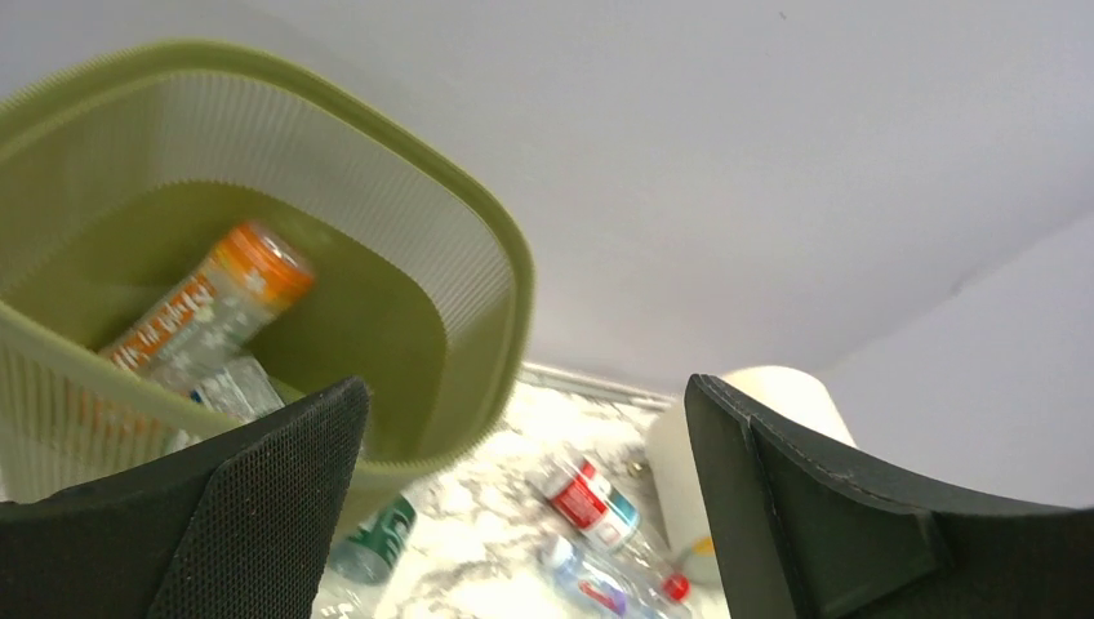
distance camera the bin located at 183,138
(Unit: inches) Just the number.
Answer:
13.1
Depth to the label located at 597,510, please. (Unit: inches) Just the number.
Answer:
24.2
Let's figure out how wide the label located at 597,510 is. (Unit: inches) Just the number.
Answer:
2.3
